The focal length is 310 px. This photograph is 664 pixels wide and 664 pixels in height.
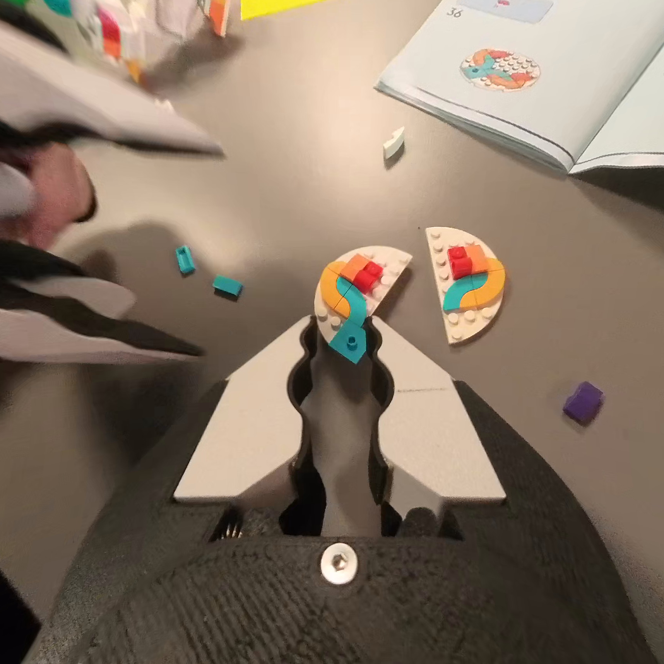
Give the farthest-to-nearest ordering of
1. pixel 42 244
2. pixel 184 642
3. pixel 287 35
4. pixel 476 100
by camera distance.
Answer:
pixel 287 35, pixel 476 100, pixel 42 244, pixel 184 642

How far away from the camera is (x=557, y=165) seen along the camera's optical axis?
0.16m

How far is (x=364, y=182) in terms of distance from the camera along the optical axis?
0.19 metres

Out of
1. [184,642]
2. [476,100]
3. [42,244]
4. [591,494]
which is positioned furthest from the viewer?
[476,100]

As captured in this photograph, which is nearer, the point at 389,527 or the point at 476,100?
the point at 389,527

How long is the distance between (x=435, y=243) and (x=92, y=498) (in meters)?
0.23

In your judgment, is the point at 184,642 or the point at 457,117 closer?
the point at 184,642

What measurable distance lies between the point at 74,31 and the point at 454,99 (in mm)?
315

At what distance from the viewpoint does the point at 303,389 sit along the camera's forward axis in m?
0.11

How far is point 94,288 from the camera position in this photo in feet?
0.47

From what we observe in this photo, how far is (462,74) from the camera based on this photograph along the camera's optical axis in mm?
189

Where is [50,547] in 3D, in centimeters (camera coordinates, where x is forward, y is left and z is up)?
(16.5, 14.8, -11.4)

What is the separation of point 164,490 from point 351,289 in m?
0.11

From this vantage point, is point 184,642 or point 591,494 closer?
point 184,642

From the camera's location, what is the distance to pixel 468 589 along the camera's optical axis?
0.146 ft

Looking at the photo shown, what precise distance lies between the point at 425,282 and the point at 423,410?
97mm

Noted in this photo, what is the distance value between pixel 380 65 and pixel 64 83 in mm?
190

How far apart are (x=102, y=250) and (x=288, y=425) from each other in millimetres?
205

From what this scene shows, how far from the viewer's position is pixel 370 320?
12.7 cm

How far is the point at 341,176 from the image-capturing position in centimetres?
19.1

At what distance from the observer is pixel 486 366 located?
14.7 cm

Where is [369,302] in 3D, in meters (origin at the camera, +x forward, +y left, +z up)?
(0.154, -0.019, 0.014)

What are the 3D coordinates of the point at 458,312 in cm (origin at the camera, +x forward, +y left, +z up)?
(15.3, -6.3, 1.0)
